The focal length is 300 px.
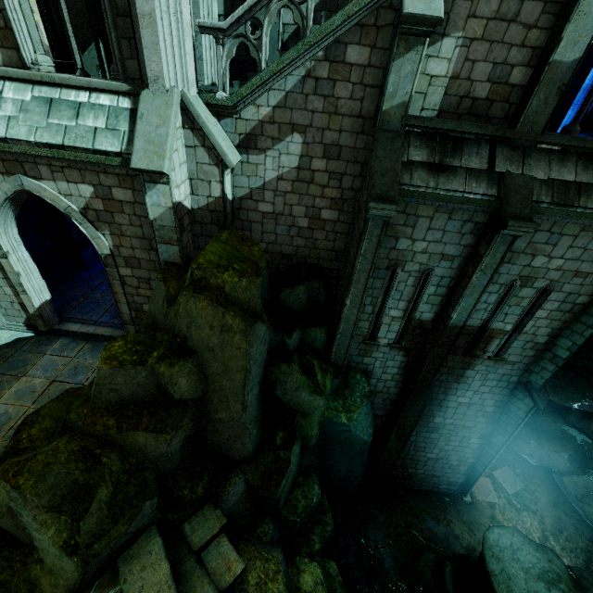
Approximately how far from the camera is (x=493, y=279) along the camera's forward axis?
8406mm

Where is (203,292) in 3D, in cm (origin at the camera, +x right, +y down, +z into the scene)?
(-200, -9, 638)

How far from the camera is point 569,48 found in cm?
588

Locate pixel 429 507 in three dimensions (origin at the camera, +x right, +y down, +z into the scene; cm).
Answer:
(633, 1003, 1411)

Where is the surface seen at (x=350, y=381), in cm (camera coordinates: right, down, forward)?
(195, 305, 1066)

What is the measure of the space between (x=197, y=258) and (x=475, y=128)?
7003 millimetres

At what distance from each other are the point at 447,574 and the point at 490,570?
3073 millimetres

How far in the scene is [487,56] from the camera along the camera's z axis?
20.9 ft

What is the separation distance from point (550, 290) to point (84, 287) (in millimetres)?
16526

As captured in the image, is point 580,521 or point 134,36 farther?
point 580,521

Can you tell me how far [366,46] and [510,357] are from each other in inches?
400

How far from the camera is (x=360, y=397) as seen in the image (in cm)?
1048

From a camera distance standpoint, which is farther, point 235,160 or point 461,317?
point 461,317

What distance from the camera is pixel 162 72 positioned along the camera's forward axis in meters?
6.10

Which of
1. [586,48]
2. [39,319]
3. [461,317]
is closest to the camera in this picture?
[586,48]

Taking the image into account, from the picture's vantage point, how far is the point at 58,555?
5.05 meters

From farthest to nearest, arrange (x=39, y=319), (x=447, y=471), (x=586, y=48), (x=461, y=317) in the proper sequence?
1. (x=447, y=471)
2. (x=39, y=319)
3. (x=461, y=317)
4. (x=586, y=48)

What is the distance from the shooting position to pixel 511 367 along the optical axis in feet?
34.2

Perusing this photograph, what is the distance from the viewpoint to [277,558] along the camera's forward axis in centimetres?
691

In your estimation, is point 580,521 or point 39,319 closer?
point 39,319

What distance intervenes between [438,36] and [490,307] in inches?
276

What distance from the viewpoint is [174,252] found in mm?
7820

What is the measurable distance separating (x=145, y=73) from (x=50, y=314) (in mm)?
8431
